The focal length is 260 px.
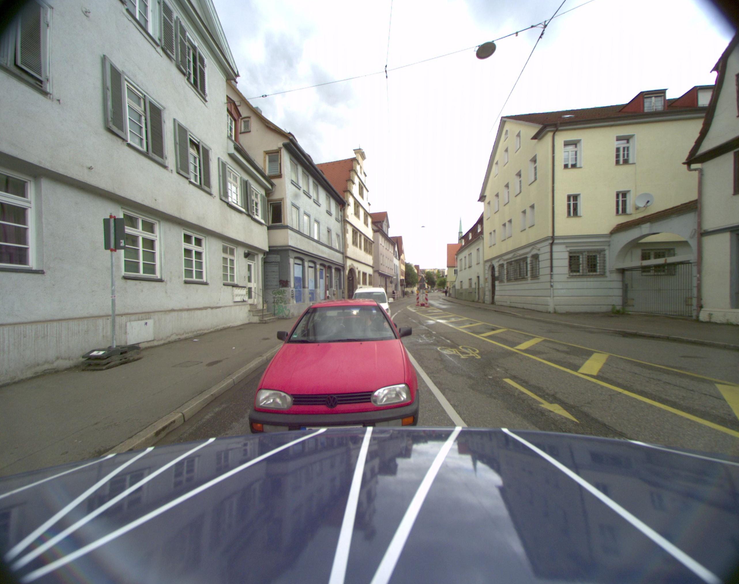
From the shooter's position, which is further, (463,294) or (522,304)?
(463,294)

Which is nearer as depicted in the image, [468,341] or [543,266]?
[468,341]

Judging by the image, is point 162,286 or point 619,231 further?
point 619,231

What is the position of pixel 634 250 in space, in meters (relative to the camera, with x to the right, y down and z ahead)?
(15.14, -2.34, 15.02)

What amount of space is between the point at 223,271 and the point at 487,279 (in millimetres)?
23896

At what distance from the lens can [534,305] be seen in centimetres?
1718

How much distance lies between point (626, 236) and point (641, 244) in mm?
1632

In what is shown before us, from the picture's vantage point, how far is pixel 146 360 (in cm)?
610

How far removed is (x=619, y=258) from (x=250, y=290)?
65.5 ft

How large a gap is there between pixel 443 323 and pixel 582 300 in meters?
9.17

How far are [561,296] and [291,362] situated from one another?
57.3ft

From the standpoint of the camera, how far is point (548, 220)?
1555 cm

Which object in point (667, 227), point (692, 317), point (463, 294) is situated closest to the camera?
point (692, 317)

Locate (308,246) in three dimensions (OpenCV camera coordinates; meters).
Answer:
(-3.89, -2.87, 16.74)

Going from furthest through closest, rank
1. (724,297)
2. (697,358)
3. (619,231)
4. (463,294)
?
1. (463,294)
2. (619,231)
3. (724,297)
4. (697,358)

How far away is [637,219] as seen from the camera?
14756 mm

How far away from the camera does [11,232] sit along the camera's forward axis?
180 inches

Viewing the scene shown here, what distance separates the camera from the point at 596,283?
50.0 ft

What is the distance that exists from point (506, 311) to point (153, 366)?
1935 cm

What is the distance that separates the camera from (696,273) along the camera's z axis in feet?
35.3

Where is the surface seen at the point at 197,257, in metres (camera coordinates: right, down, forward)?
(-5.95, -1.19, 9.08)

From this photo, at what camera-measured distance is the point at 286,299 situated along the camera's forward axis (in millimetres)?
14237

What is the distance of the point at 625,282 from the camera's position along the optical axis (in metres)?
14.8
